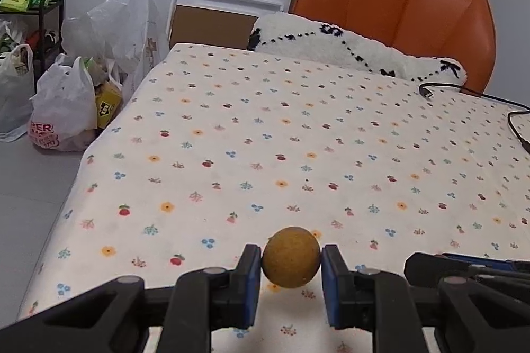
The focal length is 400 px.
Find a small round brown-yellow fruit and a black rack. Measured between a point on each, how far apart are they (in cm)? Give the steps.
Small round brown-yellow fruit: pixel (292, 256), depth ≈ 15.2 cm
Black rack: pixel (51, 9), depth ≈ 131.3 cm
Gap across the image ≈ 120.2 cm
Depth gap = 131.3 - 15.2 = 116.1 cm
Distance = √(gap across the image² + depth gap²) = √(120.2² + 116.1²) = 167.1 cm
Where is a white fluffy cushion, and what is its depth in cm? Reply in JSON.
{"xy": [350, 45], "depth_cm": 81.3}
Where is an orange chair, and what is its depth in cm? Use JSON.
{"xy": [402, 9], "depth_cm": 88.5}
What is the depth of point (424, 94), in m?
0.481
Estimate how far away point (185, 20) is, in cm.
149.4
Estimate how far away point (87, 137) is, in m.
1.290
